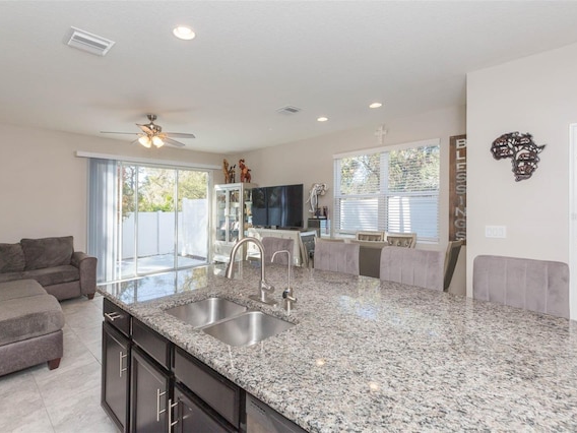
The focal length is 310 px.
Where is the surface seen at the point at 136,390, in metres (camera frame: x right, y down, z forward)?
(-0.77, 0.89, 1.54)

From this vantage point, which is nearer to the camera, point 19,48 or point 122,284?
point 122,284

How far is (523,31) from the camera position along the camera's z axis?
7.68 ft

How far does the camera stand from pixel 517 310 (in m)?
1.55

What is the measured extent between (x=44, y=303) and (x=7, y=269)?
7.09 ft

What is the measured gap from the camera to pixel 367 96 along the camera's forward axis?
357 centimetres

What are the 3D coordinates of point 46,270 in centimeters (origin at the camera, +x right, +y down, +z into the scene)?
(-343, 77, 425)

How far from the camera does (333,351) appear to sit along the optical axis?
3.53 ft

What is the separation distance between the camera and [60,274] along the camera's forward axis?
13.9 ft

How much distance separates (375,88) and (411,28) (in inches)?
44.1

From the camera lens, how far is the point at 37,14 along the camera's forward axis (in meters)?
2.04

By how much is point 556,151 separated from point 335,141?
122 inches

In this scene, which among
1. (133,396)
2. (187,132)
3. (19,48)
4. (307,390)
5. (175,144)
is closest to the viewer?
(307,390)

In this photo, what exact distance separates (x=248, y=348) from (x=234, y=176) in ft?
21.0

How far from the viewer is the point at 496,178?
2.95m

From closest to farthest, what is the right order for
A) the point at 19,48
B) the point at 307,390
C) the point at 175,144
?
the point at 307,390 < the point at 19,48 < the point at 175,144

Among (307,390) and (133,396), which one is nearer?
(307,390)

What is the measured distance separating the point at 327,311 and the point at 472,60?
8.85ft

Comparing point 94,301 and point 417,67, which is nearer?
point 417,67

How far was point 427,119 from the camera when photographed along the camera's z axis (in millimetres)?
4252

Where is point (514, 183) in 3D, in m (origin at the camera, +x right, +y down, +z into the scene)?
(2.08, -0.30, 2.86)

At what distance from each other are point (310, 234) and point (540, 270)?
3.79m

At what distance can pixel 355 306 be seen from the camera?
1.57 meters
